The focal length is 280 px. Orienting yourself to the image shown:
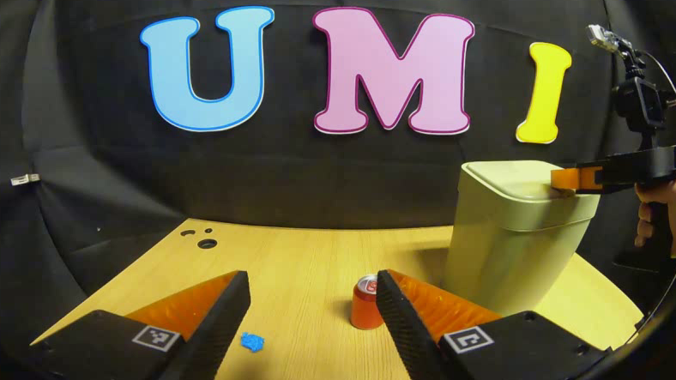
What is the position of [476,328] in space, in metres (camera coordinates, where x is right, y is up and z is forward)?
(0.050, -0.060, 0.080)

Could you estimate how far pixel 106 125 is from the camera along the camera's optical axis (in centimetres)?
54.4

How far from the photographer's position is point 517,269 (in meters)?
0.31

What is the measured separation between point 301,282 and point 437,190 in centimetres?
40.9

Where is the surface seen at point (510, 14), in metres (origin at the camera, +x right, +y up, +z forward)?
(0.442, 0.463, 0.447)

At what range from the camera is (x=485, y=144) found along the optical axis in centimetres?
59.3

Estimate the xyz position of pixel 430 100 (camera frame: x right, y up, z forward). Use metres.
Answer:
(0.201, 0.211, 0.545)

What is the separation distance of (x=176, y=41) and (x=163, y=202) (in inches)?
20.48

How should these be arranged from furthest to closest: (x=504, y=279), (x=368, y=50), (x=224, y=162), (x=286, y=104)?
1. (x=224, y=162)
2. (x=286, y=104)
3. (x=368, y=50)
4. (x=504, y=279)

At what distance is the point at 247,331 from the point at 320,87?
0.56 meters

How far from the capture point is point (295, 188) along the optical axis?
68.5cm

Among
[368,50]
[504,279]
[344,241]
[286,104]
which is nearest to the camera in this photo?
[504,279]

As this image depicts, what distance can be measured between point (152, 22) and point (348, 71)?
1.682 feet

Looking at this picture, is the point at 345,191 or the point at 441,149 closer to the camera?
the point at 441,149

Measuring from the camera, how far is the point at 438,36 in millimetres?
481

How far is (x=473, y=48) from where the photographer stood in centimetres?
49.2

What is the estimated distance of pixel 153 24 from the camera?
0.44m

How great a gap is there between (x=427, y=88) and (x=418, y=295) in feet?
1.74

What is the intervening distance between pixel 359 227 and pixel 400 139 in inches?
12.12

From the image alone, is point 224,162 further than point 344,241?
No

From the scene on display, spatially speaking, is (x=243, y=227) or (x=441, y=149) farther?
(x=243, y=227)

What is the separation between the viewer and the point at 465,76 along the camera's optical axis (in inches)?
20.49

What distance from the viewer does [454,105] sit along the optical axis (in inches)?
21.52
